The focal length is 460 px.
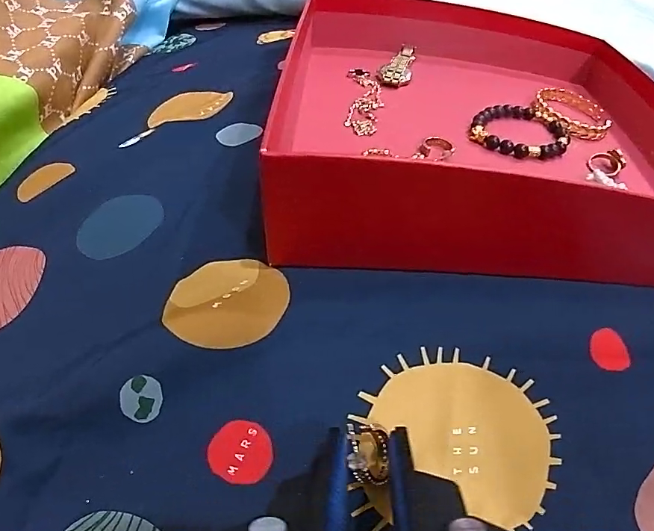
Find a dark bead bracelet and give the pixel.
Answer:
[518,131]

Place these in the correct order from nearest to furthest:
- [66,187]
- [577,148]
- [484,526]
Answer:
[484,526]
[66,187]
[577,148]

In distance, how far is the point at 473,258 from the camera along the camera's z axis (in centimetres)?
16.5

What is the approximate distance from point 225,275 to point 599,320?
14.8cm

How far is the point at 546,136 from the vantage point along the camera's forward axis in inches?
10.18

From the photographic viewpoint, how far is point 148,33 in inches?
13.79

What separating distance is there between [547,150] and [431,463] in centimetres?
19.1

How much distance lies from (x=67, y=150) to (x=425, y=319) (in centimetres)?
22.2

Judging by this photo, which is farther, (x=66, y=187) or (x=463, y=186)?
(x=66, y=187)

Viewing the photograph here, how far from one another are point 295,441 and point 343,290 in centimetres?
5.8

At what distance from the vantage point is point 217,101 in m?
0.27

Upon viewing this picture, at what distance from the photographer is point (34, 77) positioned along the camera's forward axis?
0.24 meters

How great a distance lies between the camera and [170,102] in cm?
26.9

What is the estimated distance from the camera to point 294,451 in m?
0.12

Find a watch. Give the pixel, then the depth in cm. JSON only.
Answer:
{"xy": [384, 78], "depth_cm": 28.1}

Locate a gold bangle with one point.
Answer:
[569,110]

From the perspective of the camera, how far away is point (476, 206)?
5.72 inches

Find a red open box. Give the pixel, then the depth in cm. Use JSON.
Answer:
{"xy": [486, 231], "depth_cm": 15.3}

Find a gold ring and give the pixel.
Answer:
[372,455]

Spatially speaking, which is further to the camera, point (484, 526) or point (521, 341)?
point (521, 341)

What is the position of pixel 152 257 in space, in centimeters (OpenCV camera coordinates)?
(-6.9, -0.5, 17.4)

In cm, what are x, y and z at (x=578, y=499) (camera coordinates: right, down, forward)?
(7.8, 7.1, 11.3)
